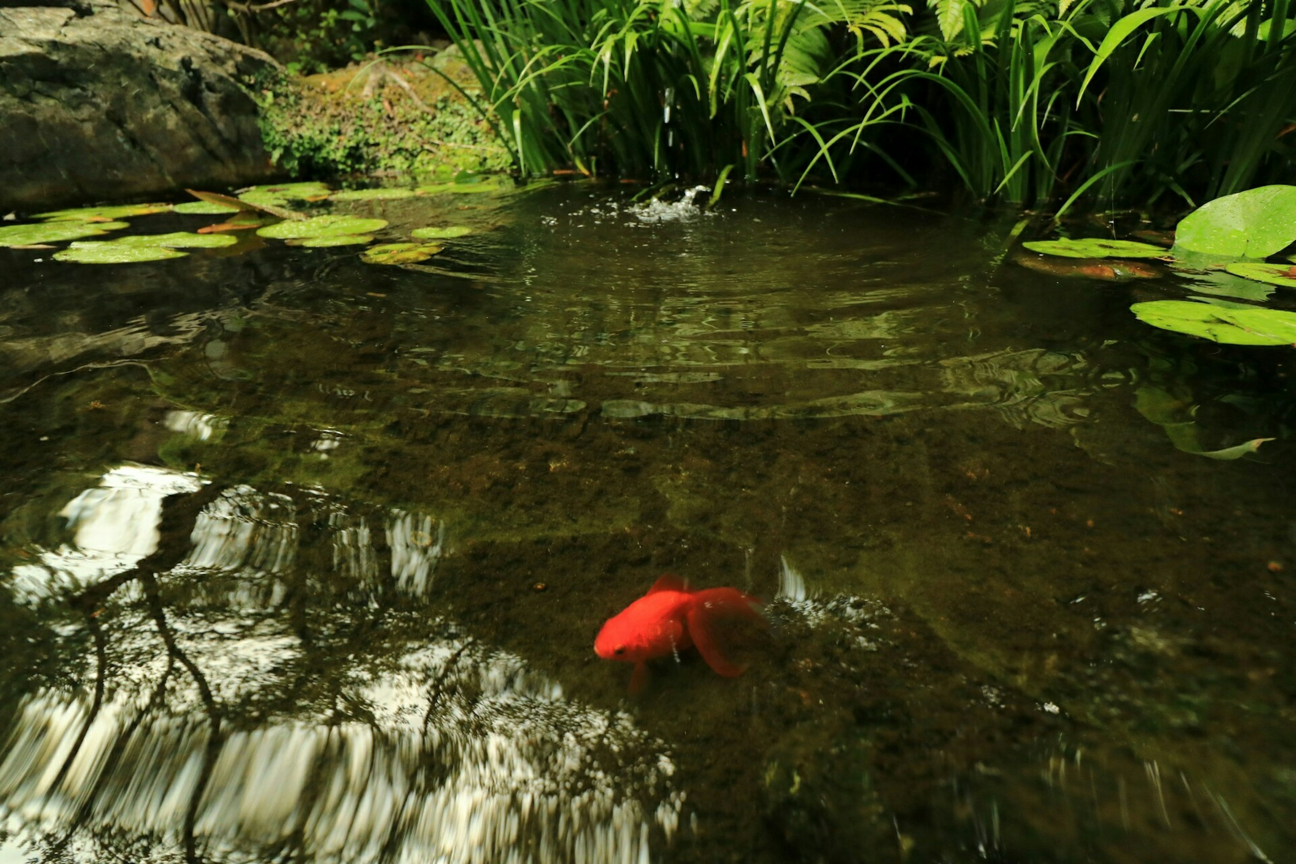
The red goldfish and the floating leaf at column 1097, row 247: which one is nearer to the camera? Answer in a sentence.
The red goldfish is nearer the lens.
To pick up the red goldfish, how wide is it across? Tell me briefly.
Around 58 millimetres, I'd say.
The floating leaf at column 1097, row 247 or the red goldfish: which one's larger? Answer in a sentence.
The floating leaf wins.
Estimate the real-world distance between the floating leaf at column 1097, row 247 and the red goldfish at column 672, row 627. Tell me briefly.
roughly 1149 millimetres
